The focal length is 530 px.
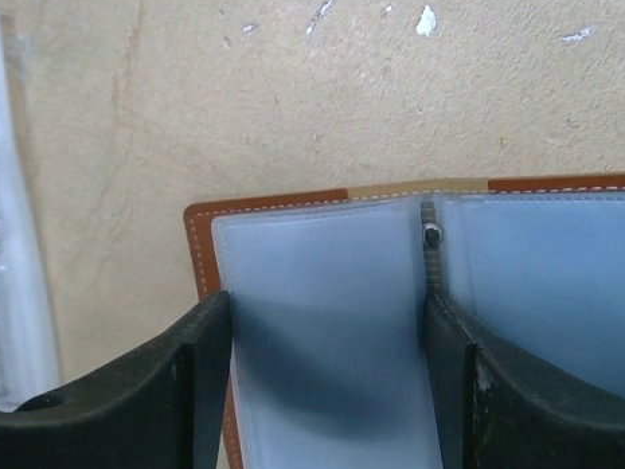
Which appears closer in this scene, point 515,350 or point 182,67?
point 515,350

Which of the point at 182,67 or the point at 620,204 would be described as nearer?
the point at 620,204

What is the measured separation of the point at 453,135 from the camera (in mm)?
140

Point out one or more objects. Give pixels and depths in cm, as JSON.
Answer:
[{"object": "bench", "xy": [300, 51], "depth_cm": 15.3}, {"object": "open card holder", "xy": [569, 280], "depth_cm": 12.4}]

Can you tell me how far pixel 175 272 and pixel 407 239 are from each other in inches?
3.66

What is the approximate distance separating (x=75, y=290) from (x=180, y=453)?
145 mm

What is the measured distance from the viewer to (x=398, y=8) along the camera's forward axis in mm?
140

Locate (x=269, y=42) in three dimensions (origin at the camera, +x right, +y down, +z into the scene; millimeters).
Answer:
(-12, -56, 157)

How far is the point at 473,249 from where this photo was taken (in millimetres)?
132

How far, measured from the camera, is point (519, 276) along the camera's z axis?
129 mm

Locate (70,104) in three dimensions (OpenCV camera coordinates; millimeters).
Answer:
(-87, -47, 193)

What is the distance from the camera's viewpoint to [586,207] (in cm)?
12.0

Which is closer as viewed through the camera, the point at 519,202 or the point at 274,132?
the point at 519,202

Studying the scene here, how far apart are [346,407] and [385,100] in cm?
8.5

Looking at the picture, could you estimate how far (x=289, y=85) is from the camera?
15.7cm

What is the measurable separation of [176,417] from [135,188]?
0.119 m

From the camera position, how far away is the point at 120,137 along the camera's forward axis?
0.615 ft

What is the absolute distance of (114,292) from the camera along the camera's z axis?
0.671ft
